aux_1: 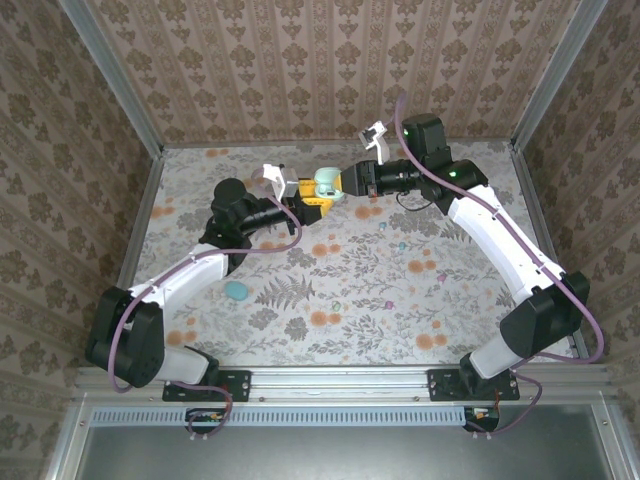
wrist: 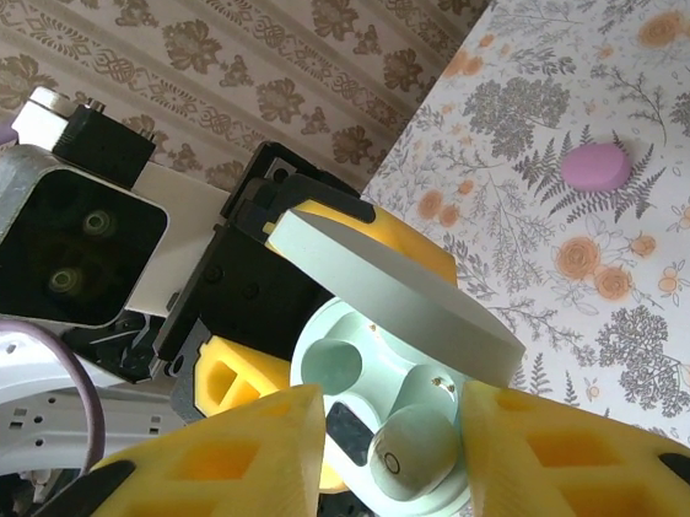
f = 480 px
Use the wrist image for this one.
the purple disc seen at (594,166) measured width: 61 mm
